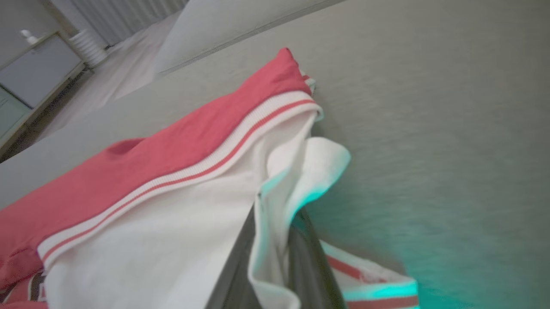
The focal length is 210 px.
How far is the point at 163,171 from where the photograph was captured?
132mm

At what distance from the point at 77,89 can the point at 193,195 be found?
3069 mm

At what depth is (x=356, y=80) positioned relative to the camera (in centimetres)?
14.0

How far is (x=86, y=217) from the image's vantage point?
136 millimetres

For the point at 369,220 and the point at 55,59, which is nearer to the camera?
the point at 369,220

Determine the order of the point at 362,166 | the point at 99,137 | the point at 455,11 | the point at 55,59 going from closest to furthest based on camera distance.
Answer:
the point at 362,166 < the point at 455,11 < the point at 99,137 < the point at 55,59

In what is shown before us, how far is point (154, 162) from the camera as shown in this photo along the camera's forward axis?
5.61 inches

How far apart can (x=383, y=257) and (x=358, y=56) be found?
0.465ft

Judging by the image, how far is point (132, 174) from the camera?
144 mm

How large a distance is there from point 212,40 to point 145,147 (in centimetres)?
37.2

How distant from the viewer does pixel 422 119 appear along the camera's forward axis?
10.8 centimetres

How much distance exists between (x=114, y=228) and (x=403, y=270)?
153mm

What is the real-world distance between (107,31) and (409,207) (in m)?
4.32

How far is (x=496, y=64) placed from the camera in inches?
4.47

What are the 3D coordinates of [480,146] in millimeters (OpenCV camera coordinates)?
(92, -12, 92)

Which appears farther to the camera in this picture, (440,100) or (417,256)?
(440,100)

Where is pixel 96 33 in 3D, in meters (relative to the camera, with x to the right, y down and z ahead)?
(-2.571, -2.001, 2.898)

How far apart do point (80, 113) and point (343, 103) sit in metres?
2.22

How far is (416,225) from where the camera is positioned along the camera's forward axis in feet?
0.28

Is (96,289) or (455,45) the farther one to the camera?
(455,45)

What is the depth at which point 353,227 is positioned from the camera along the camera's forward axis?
9.1 cm

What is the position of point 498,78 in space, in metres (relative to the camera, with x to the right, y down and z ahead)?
(0.120, -0.051, 0.108)

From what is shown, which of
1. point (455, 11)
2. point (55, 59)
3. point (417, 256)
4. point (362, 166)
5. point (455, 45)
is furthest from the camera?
point (55, 59)
